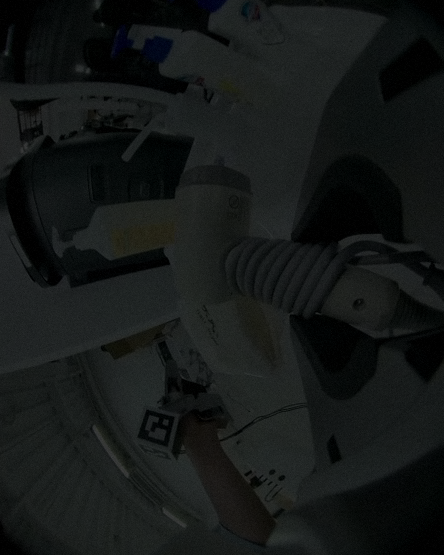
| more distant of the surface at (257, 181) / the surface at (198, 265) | the surface at (257, 181) |
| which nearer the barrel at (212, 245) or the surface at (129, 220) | the barrel at (212, 245) |
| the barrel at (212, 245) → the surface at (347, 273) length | 89 millimeters |
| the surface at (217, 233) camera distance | 100 millimeters |
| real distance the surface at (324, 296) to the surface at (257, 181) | 265 millimeters |
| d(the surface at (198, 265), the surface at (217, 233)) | 26 millimeters |
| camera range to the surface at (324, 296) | 79 millimeters |
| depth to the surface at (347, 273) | 74 millimeters |
